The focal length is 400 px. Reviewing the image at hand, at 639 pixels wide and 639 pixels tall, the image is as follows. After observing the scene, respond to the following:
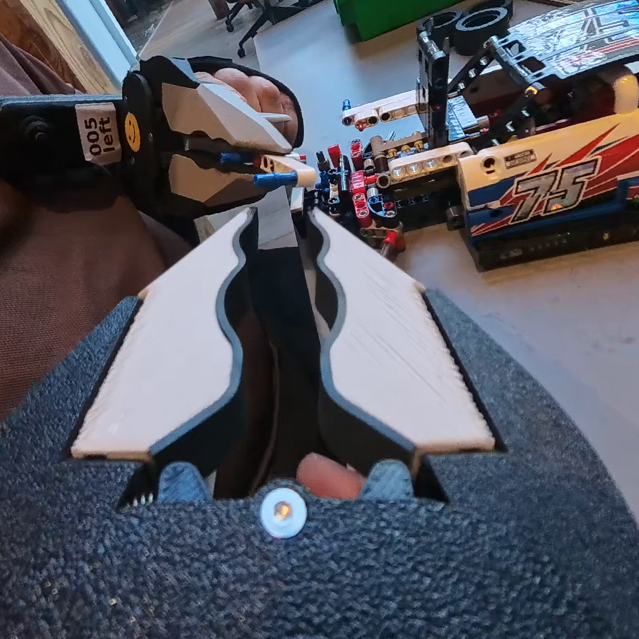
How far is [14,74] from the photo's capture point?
0.814 feet

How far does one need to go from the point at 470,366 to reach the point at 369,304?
24 mm

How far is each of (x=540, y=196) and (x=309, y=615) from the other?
0.192 m

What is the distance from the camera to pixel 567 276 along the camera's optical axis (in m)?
0.193

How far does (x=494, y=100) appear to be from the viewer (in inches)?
9.60

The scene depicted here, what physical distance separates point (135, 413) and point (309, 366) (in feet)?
0.497

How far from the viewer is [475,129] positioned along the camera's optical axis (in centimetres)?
19.7

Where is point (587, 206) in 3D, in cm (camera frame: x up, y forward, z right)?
(5.5, 19.0, 12.3)

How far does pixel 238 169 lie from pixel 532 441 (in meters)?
0.159

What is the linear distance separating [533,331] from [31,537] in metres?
0.184

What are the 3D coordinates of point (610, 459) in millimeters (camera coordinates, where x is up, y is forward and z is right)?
(-43, 153, 96)

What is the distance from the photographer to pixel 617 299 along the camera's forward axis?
0.180m

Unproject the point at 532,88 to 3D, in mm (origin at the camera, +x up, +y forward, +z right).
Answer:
(102, 168, 92)

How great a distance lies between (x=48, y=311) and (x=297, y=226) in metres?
0.145

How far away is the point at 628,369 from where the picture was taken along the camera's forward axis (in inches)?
6.51

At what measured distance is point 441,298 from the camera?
0.321ft

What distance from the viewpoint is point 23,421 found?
6.7 cm

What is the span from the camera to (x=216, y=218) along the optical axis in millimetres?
1019
